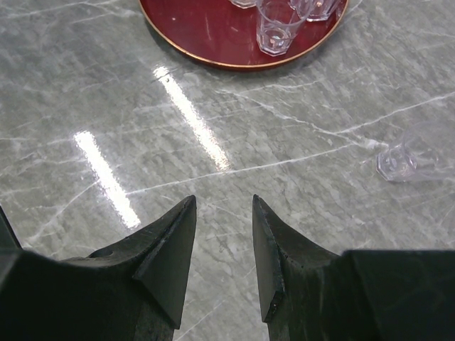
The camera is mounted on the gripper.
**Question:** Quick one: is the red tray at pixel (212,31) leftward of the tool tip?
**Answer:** yes

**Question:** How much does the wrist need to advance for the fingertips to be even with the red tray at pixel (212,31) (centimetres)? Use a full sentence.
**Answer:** The approach depth from the fingertips to the red tray at pixel (212,31) is about 31 centimetres.

